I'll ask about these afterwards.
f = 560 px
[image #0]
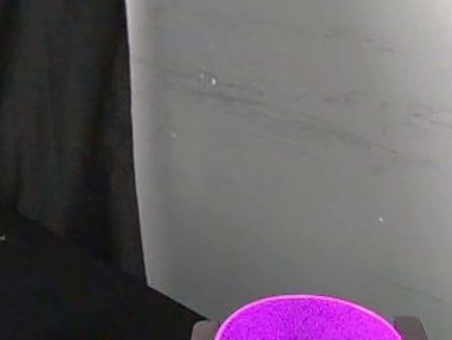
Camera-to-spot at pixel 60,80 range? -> 97.3 cm
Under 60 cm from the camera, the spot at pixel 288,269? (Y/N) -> N
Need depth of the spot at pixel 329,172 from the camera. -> 81.8 cm
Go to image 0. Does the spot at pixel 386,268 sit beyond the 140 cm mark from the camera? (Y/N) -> N
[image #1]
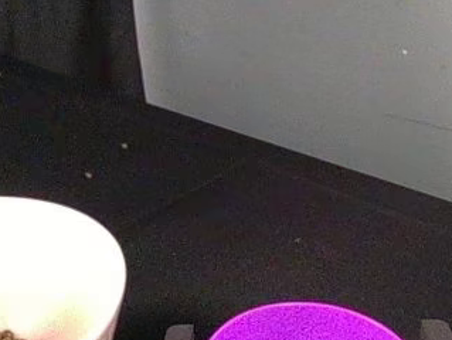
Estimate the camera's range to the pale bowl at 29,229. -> 25.9 cm
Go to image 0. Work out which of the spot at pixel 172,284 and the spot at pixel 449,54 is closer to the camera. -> the spot at pixel 449,54
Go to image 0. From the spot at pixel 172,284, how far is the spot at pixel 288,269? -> 30.1 cm
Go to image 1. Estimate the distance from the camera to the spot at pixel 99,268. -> 23.5 cm
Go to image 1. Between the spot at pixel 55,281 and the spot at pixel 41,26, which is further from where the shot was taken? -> the spot at pixel 41,26
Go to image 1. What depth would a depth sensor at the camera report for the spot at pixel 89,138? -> 51.9 cm
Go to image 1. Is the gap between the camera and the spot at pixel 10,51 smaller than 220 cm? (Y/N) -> Y
